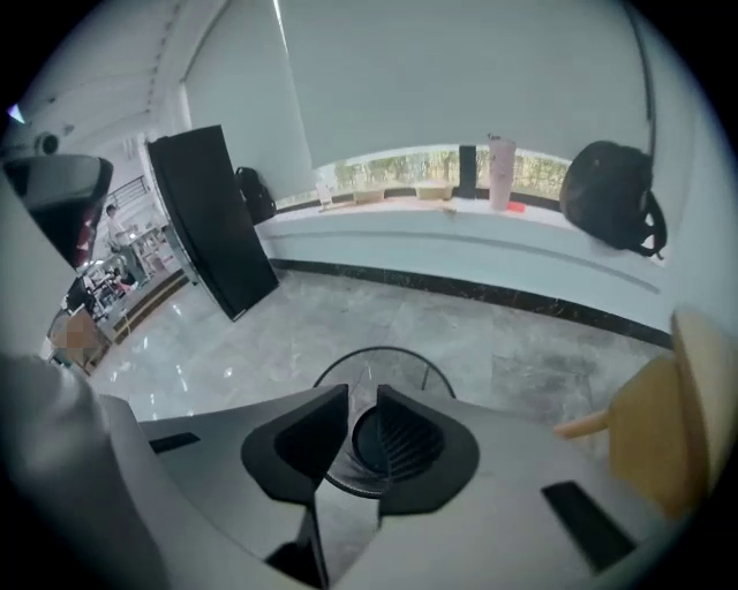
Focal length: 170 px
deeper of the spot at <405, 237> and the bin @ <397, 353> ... spot at <405, 237>
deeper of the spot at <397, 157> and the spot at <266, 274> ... spot at <266, 274>
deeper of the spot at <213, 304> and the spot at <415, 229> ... spot at <213, 304>
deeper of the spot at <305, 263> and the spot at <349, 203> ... spot at <305, 263>
